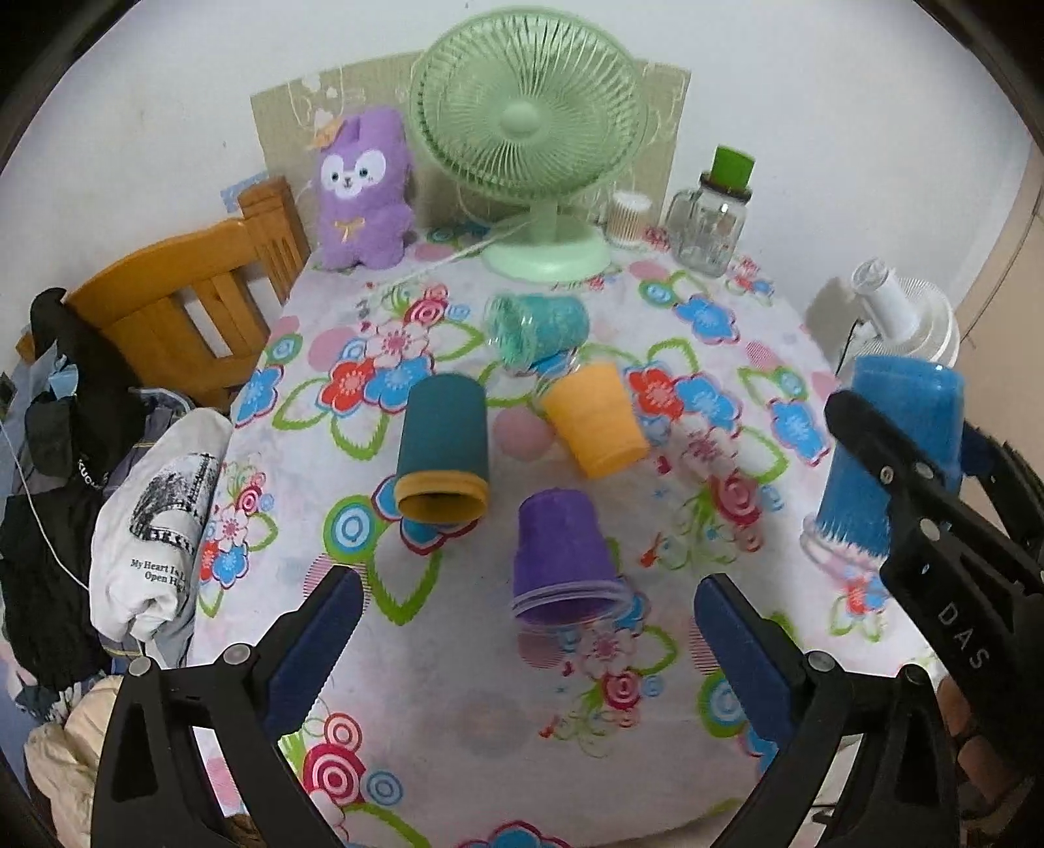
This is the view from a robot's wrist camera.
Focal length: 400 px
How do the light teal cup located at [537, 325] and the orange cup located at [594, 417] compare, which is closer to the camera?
The orange cup
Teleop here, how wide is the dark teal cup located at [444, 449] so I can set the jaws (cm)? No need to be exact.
6 cm
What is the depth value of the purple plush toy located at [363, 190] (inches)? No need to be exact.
15 in
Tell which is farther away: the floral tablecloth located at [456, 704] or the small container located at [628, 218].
The small container
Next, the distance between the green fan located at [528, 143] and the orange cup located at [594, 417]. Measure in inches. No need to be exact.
10 in
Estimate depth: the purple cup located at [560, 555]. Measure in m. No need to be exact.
0.22 m
